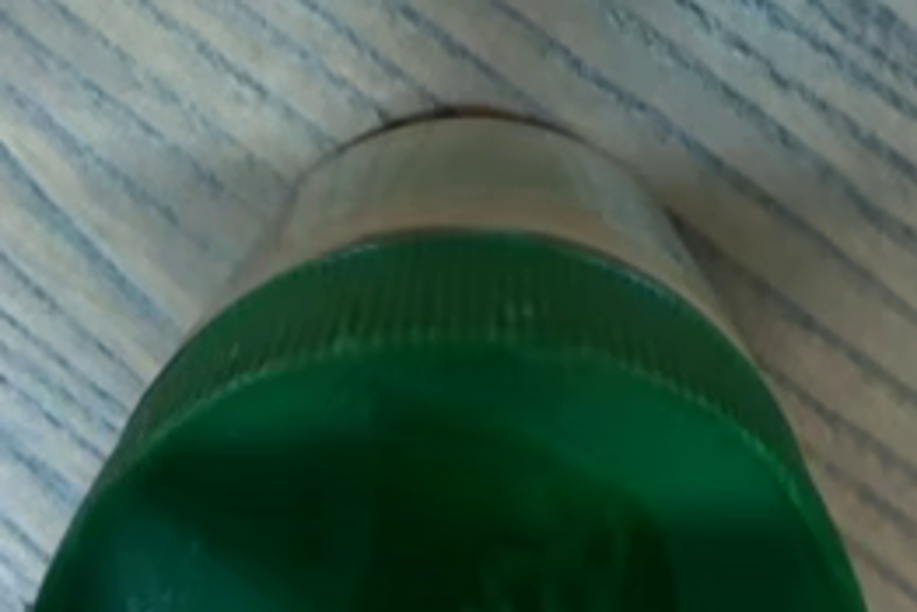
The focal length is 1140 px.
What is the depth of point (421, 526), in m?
0.081
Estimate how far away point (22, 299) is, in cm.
16.4
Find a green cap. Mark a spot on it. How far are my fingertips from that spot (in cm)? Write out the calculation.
Where the fingertips would meet: at (534, 572), depth ≈ 9.5 cm
Green cap: at (449, 564), depth ≈ 8.2 cm
Ahead = object depth - fingertip depth = 8.2 - 9.5 = -1.3 cm
Right of the fingertips ≈ -0.6 cm
Down from the fingertips ≈ -0.5 cm
Total distance = √(ahead² + right² + down²) = √((-1.3)² + (-0.6)² + (-0.5)²) = 1.5 cm
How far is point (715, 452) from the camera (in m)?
0.083
